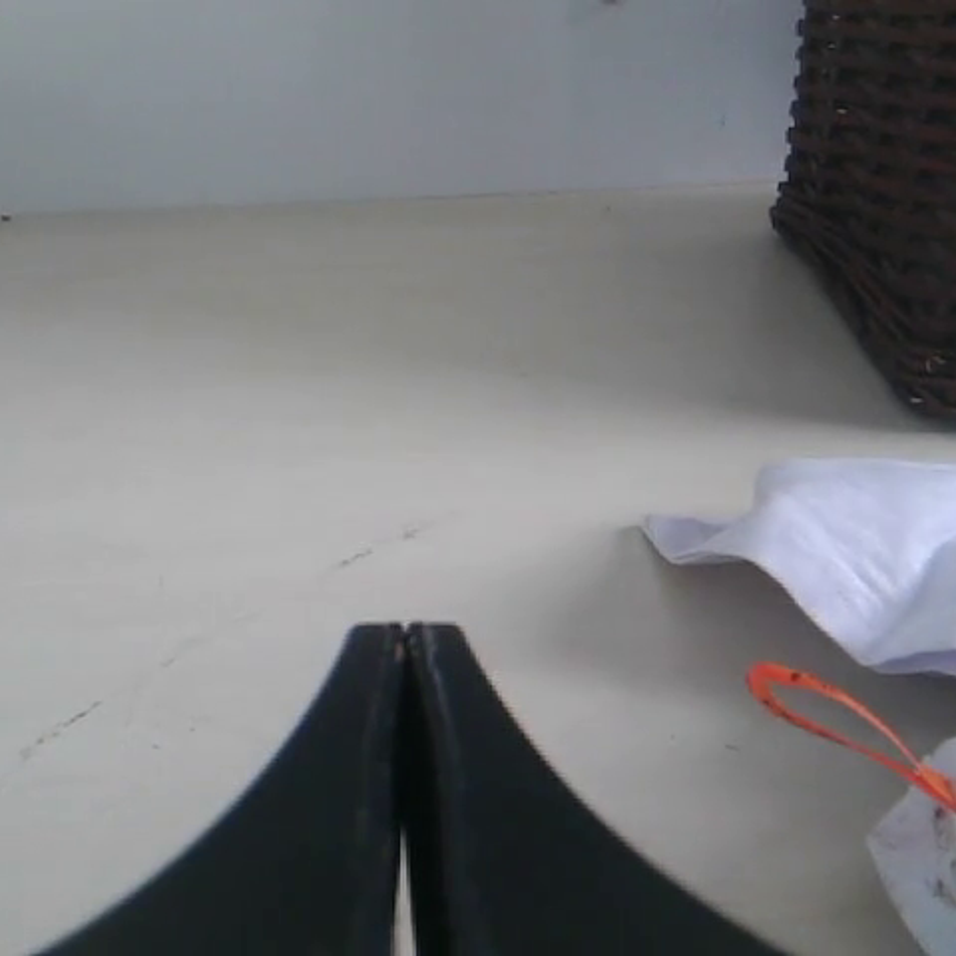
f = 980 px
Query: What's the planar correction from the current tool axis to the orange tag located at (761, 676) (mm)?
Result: You'd move 114 millimetres right and 113 millimetres down.
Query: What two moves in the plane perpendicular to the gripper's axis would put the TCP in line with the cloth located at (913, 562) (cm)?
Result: Go 16.2 centimetres right and 7.8 centimetres down.
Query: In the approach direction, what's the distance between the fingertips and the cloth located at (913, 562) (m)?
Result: About 0.182 metres.
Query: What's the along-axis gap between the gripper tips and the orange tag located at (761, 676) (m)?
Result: Looks like 0.170 metres.
